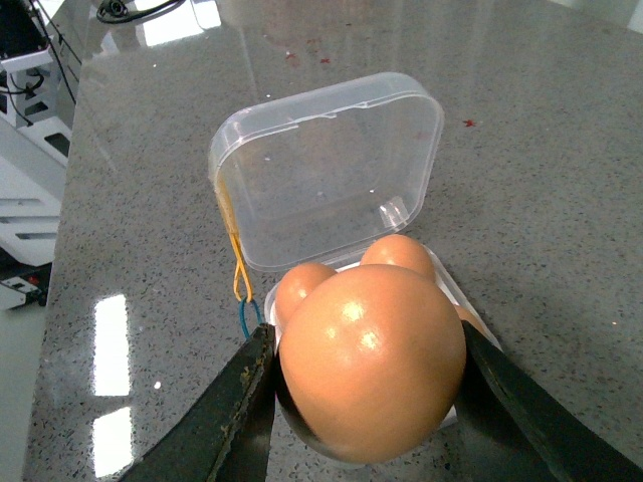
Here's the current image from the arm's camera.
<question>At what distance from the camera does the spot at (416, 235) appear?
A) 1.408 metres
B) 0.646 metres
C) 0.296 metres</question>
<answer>C</answer>
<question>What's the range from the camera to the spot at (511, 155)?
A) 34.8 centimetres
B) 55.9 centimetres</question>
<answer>A</answer>
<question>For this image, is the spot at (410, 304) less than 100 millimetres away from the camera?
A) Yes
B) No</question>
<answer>A</answer>
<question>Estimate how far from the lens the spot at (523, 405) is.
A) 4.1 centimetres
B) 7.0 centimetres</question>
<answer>B</answer>
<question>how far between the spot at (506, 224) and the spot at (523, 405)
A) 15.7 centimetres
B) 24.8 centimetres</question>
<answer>B</answer>
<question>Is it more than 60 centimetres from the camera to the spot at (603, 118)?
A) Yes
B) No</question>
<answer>B</answer>
